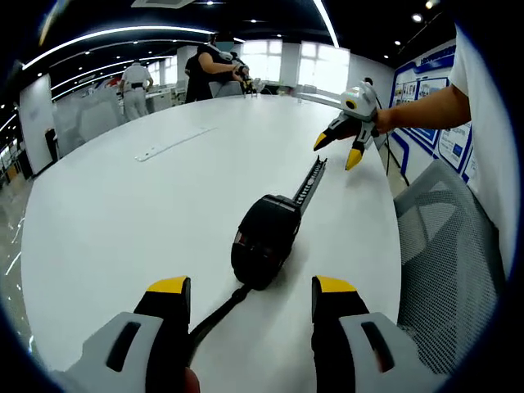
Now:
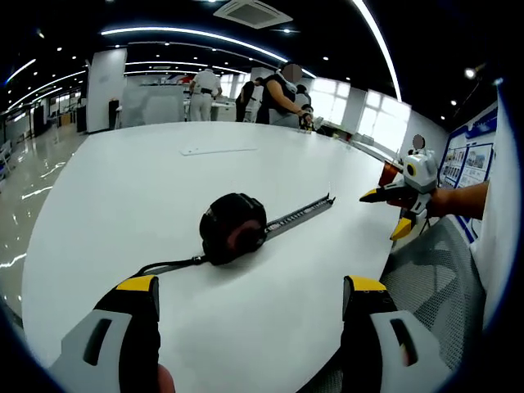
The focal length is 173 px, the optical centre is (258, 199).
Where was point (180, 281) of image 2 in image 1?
[235, 328]
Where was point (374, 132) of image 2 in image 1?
[315, 80]
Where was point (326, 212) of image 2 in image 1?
[325, 176]
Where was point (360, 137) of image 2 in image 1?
[302, 88]
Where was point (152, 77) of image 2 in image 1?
[80, 92]
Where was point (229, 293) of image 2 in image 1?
[292, 310]
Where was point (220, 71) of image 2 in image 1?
[146, 62]
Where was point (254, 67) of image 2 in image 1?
[179, 48]
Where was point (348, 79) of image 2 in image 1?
[279, 35]
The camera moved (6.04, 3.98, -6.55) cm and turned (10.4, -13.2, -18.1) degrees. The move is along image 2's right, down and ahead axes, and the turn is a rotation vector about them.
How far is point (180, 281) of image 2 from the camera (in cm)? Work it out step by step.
Match in image 1: (235, 328)
Lens distortion: too large to triangulate
Depth ~ 18.2 cm
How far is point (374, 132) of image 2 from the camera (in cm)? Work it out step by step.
Match in image 1: (315, 80)
Lens distortion: too large to triangulate
Depth ~ 423.0 cm
